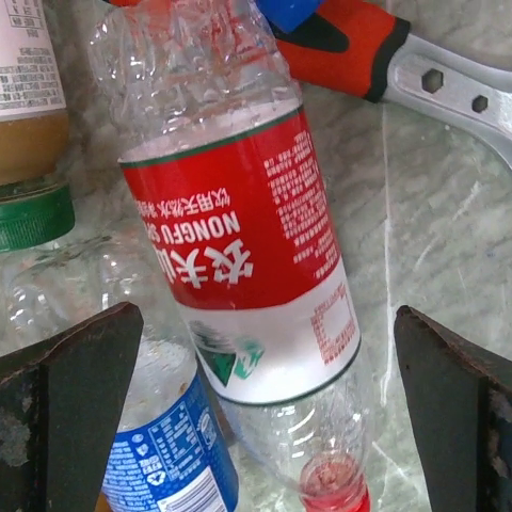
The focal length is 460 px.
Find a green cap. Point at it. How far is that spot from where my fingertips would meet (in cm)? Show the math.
Where the fingertips would meet: pixel (265, 313), depth ≈ 14.9 cm
Green cap: pixel (8, 224), depth ≈ 15.6 cm
Forward = object depth - fingertip depth = 15.6 - 14.9 = 0.7 cm
Right of the fingertips ≈ -8.8 cm
Down from the fingertips ≈ -2.9 cm
Total distance = sqrt(forward^2 + right^2 + down^2) = sqrt(0.7^2 + (-8.8)^2 + (-2.9)^2) = 9.3 cm
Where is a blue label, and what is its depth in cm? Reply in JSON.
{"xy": [171, 469], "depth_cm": 18.3}
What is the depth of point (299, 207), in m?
0.139
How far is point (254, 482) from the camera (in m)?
0.258
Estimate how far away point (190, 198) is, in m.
0.128
